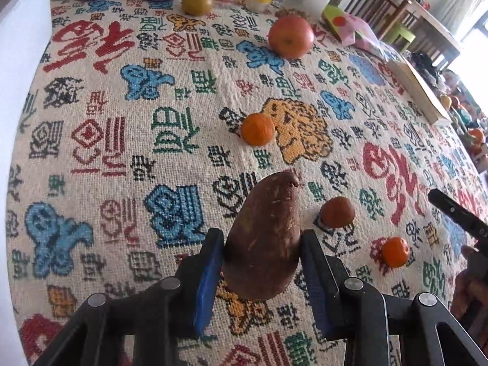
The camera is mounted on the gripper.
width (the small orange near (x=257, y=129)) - 33 millimetres.
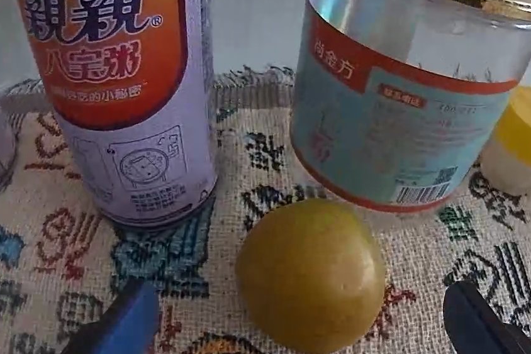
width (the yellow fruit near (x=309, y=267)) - 47 millimetres.
